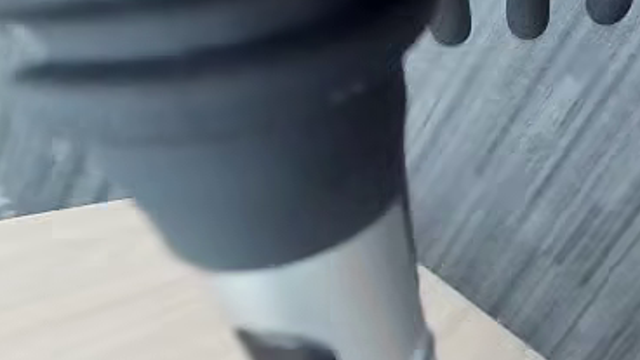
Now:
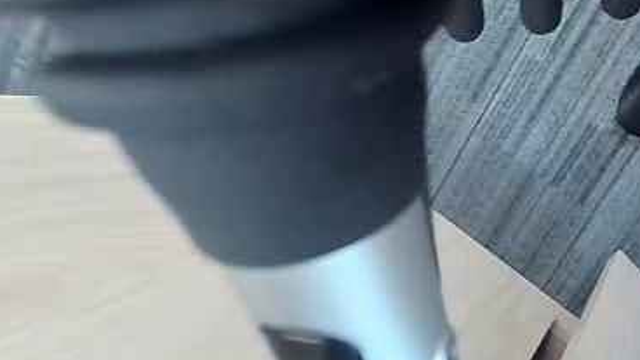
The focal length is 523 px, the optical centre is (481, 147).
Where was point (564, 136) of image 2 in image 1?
[569, 214]
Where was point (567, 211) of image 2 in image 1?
[570, 290]
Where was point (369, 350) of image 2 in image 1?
on the gripper
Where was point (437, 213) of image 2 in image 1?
[441, 282]
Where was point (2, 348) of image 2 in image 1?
out of view
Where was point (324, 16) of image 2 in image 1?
on the gripper
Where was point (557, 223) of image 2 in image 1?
[560, 301]
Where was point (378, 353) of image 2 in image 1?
on the gripper
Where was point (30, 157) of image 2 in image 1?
[40, 290]
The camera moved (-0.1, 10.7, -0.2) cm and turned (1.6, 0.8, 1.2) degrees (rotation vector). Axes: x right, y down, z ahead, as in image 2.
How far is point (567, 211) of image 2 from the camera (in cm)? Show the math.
In image 1: (570, 290)
Lens distortion: small
With the camera's turn undone = (570, 290) rotated by (-1.6, -0.8, -1.2) degrees = (566, 304)
Parallax in y = 304 − 211 = 93 px
Pixels from centre = 304 − 147 = 157 px
Depth = (focal length × move down − pixels from centre × move ahead) / parallax = (523 × 10.7 − 157 × (-0.2)) / 93 = (5596.1 − (-31.4)) / 93 = 5627.5 / 93 = 60.5 cm
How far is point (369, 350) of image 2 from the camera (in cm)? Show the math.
In image 1: it moves with the camera, so can't triangulate
Depth by eye ≈ 6.8 cm
